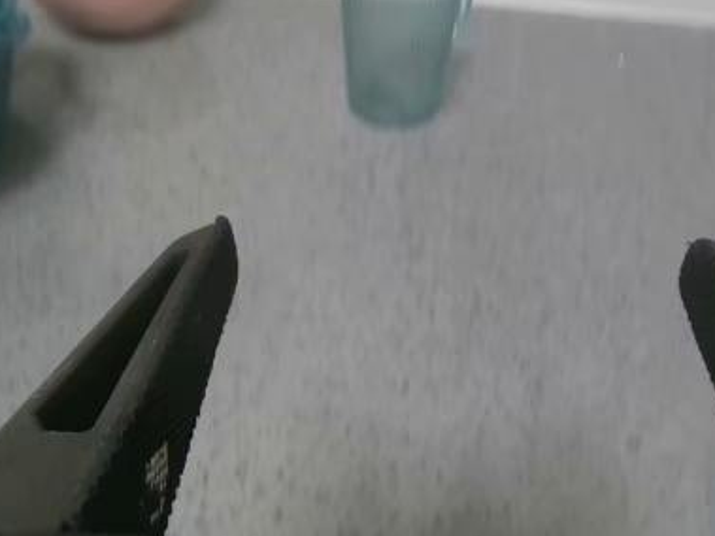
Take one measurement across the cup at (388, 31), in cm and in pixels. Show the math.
Physical size ≈ 8.1 cm
Edges: (342, 31), (461, 31)
Size in the image = 461 - 342 = 119 px
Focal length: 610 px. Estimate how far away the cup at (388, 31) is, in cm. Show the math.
Distance from the camera = focal length · physical size / size in the image = 610 · 8.1 / 119 = 41.5 cm
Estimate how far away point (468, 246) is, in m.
0.371
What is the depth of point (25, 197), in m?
0.373
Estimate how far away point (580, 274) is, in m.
0.361
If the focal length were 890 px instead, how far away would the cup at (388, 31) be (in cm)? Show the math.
Distance from the camera = focal length · physical size / size in the image = 890 · 8.1 / 119 = 60.6 cm
